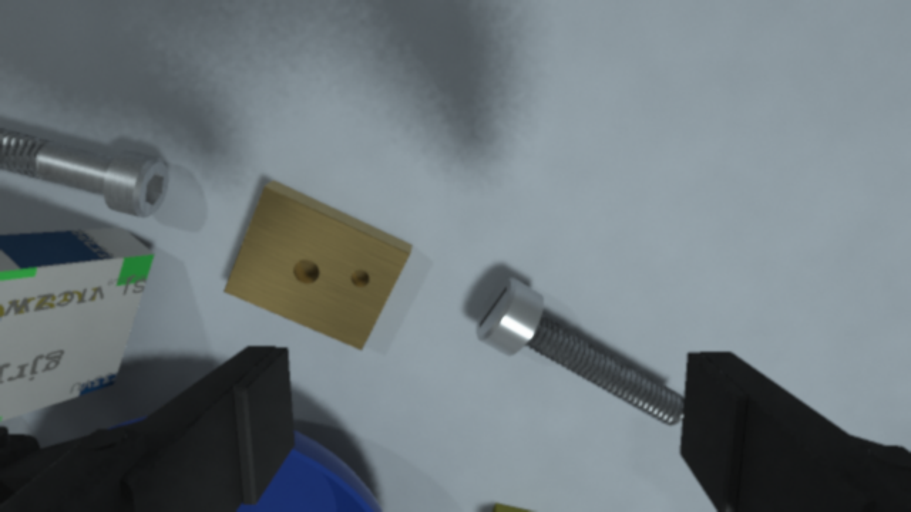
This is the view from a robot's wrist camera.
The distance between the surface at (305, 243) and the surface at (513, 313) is 9.0 cm.
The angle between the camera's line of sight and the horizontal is 70 deg.
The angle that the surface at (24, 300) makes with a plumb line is 28 deg.
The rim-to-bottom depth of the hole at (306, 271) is 1.1 cm.
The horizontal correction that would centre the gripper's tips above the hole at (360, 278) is 5.1 cm.
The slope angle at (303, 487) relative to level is 0 deg.
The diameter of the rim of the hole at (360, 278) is 0.8 cm.
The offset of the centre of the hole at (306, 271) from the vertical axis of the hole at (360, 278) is 2.3 cm.
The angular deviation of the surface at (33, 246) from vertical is 0 deg.
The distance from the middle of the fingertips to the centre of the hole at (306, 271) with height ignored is 7.0 cm.
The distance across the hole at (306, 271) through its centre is 1.1 cm.
